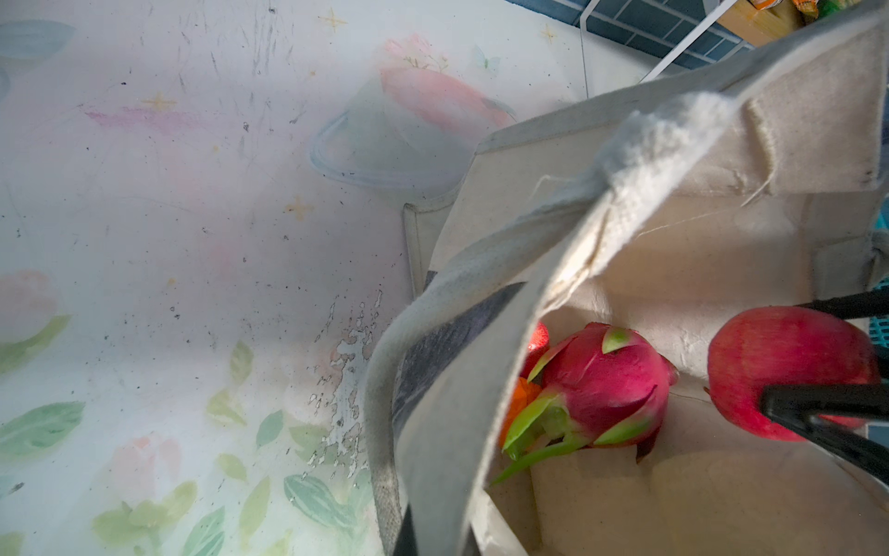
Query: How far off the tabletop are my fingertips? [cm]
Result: Roughly 18.7 centimetres
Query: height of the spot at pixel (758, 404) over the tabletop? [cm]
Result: Roughly 20.2 centimetres
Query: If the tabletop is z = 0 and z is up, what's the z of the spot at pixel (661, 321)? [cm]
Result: Roughly 12.4 centimetres
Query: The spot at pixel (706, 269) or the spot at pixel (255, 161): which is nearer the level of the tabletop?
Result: The spot at pixel (255, 161)
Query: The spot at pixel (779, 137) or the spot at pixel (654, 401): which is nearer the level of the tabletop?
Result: The spot at pixel (654, 401)
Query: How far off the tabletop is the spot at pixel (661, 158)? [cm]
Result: Roughly 25.4 centimetres
